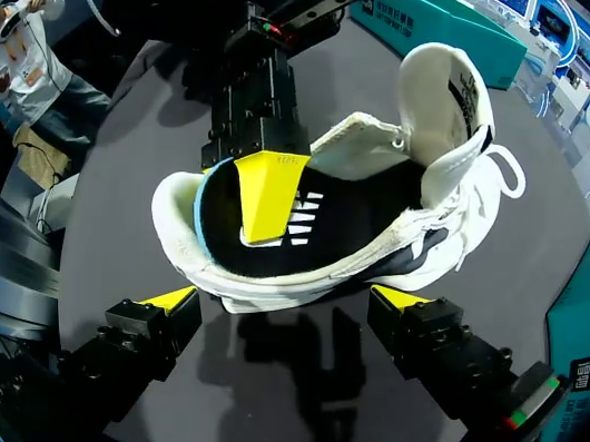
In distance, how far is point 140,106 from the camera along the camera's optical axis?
0.32 meters

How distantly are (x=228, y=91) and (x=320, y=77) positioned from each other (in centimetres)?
26.9

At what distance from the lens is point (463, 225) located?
14.4 centimetres

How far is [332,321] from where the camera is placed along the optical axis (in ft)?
0.59

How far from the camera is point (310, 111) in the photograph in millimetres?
279

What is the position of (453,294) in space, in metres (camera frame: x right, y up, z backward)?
(0.150, -0.071, -0.179)

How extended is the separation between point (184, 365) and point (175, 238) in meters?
0.14

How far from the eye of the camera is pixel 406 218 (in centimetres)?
9.5

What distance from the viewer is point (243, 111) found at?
96 millimetres

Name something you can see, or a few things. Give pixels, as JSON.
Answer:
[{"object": "white padded tongue", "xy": [446, 84]}]

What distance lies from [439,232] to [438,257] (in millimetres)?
27

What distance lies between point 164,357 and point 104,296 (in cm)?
20.5

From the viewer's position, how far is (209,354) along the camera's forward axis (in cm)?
17.0

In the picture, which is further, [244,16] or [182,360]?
[182,360]

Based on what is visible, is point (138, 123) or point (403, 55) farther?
point (403, 55)

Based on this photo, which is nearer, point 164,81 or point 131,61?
point 164,81

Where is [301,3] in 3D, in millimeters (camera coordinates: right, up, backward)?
(4, 88, -66)

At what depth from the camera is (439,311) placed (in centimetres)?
6.7
